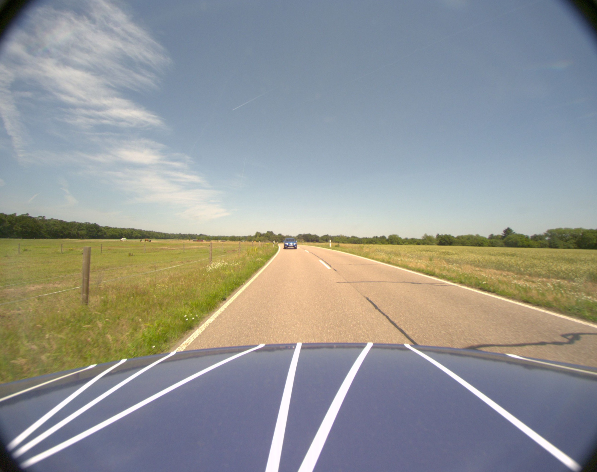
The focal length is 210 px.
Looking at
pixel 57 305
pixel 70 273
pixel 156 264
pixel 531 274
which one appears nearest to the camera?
pixel 57 305

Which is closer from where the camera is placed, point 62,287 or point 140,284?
point 140,284

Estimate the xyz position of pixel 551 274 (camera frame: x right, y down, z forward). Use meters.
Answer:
(12.31, 1.75, 10.24)

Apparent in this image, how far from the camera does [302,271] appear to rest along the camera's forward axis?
32.8ft

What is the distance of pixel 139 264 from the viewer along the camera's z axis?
57.3ft

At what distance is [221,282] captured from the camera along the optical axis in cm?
717

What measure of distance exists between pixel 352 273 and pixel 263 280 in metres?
3.93

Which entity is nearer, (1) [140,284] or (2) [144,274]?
(1) [140,284]

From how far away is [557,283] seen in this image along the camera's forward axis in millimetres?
9269

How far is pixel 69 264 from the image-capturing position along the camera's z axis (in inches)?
709

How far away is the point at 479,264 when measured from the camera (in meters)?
14.8

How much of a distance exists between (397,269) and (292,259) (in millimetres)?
7446

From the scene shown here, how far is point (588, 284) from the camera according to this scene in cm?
944

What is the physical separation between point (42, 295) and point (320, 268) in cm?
1078

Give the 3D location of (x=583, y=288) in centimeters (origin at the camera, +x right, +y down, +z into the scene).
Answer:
(1112, 195, 821)

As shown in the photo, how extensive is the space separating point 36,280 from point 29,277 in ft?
8.53

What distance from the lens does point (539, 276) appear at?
1047 cm

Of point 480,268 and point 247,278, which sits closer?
point 247,278

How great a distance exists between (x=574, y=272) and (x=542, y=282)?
6.51 feet

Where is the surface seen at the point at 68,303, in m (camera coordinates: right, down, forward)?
(-6.57, 1.86, 5.97)

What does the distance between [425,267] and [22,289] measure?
1702cm

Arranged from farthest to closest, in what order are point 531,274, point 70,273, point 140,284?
1. point 70,273
2. point 531,274
3. point 140,284

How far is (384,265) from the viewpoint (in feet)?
37.9
